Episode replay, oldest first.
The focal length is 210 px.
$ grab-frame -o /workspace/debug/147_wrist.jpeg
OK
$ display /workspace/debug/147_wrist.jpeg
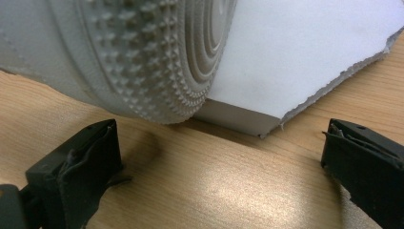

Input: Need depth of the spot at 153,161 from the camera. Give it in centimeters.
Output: 10.2 cm.
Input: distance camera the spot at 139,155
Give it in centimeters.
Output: 10.4 cm.
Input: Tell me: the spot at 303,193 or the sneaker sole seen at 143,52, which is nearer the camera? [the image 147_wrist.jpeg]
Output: The sneaker sole seen at 143,52.
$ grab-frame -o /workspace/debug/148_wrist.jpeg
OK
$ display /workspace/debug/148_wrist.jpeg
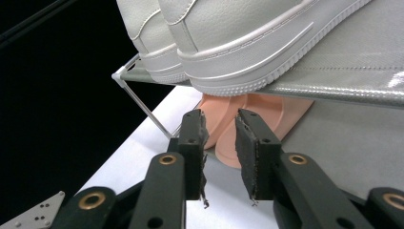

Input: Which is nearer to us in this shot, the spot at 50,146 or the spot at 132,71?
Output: The spot at 132,71.
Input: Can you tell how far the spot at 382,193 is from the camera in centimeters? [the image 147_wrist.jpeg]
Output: 6.1 cm.
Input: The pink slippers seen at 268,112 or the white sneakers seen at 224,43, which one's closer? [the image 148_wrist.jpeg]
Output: The white sneakers.
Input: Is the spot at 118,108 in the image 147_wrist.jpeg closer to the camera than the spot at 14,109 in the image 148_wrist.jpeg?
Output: Yes.
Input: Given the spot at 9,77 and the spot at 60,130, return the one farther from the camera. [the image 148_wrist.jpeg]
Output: The spot at 60,130.
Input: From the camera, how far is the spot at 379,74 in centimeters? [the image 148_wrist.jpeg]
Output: 11.3 cm.
